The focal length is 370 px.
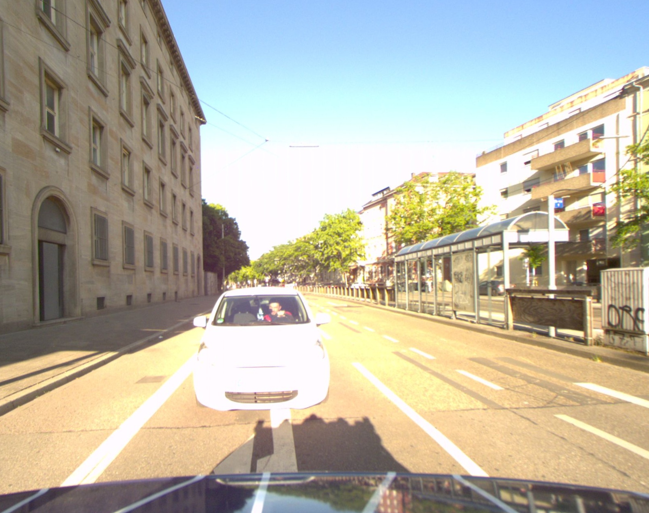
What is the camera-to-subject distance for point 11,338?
8917 millimetres

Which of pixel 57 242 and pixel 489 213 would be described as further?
pixel 489 213

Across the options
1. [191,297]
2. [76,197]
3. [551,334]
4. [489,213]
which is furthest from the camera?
[489,213]

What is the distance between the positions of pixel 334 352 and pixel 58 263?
36.1 ft

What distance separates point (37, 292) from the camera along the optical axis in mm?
10435

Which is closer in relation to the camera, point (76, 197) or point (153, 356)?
point (153, 356)

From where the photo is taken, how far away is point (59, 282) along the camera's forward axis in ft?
40.7

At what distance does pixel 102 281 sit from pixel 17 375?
10.3 m

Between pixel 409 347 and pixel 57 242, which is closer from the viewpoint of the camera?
pixel 409 347

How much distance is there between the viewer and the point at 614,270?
40.1 metres

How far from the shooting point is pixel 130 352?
820 cm

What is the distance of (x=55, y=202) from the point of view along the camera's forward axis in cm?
1202

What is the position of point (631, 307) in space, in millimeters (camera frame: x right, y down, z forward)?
(5038, 910, 7094)

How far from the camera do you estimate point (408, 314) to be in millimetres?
15750

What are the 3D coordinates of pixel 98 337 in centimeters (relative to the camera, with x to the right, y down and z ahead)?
(-685, 241, 1001)

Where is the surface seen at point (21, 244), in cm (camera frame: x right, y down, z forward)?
(-915, -38, 987)

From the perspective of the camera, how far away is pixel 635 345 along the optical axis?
7014mm

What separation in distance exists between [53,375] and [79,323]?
315 inches

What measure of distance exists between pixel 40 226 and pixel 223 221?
47.8m

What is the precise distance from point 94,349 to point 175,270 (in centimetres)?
2002

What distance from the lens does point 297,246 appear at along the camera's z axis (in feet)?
264

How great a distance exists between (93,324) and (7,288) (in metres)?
3.89

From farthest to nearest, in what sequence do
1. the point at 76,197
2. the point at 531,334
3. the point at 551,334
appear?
the point at 76,197, the point at 531,334, the point at 551,334
